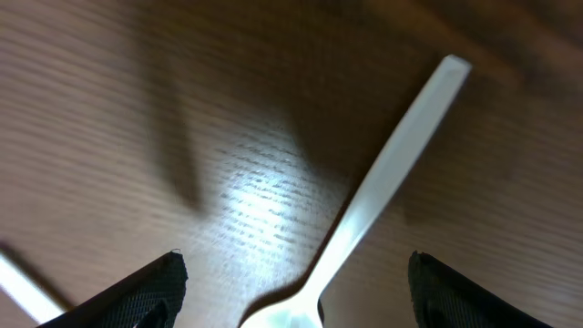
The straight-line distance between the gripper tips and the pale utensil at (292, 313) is 0.045 metres.
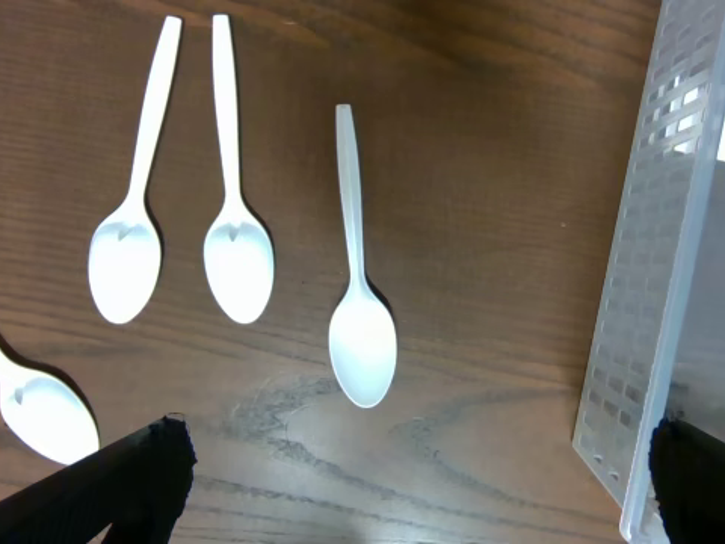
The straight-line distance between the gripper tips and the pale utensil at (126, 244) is 0.237 metres.
